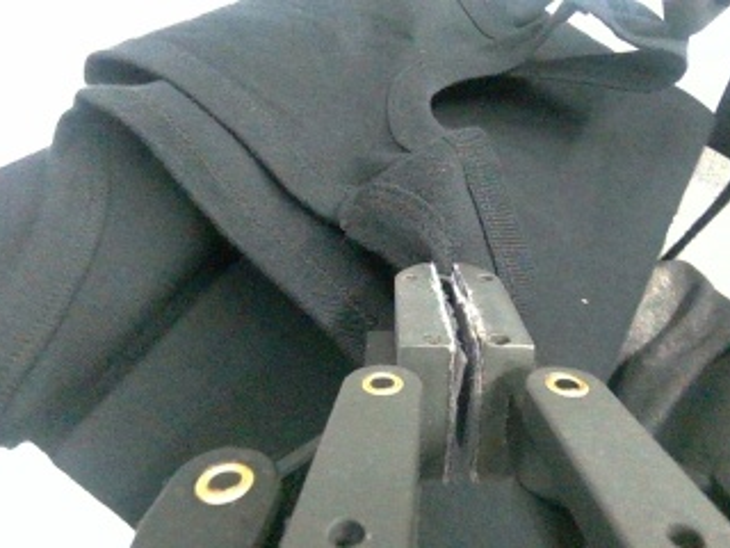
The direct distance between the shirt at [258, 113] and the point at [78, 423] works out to 113 mm.
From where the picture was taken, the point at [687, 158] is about 287 mm away.
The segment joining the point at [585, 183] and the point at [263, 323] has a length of 181 mm.
